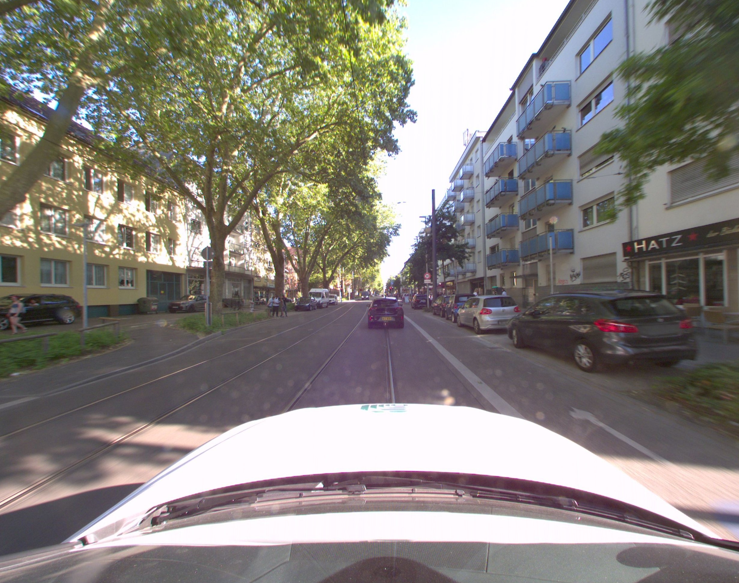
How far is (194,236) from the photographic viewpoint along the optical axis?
34.1 meters

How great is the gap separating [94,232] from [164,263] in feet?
21.6

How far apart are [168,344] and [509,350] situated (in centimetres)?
1068

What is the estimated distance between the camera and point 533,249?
1775 centimetres

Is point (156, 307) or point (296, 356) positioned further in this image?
point (156, 307)

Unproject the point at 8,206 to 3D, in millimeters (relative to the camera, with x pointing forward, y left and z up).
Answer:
(8681, 10164, 2371)

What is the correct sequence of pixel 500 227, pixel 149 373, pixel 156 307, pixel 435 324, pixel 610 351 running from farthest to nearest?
pixel 156 307 → pixel 500 227 → pixel 435 324 → pixel 149 373 → pixel 610 351

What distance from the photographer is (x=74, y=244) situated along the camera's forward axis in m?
20.9

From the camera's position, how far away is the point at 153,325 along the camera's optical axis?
17037 mm

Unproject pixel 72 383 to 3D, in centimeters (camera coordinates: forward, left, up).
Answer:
(589, 575, -176)

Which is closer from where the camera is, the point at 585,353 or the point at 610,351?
the point at 610,351

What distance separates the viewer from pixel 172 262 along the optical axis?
30.2 m

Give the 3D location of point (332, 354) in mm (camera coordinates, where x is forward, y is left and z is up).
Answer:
(7735, 962, -1644)

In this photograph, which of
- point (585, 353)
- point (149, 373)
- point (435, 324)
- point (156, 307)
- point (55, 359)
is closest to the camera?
point (585, 353)

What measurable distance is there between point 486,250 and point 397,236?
28.0 meters

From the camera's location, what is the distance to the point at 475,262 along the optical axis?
32.4m

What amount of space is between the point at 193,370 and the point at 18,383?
3.24m

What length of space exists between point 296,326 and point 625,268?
15622 mm

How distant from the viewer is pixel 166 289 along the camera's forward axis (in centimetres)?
2988

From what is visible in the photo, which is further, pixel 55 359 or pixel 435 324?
pixel 435 324

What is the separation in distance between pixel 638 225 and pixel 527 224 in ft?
34.6

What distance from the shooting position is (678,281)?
11.2 meters

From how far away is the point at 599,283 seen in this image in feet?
45.9
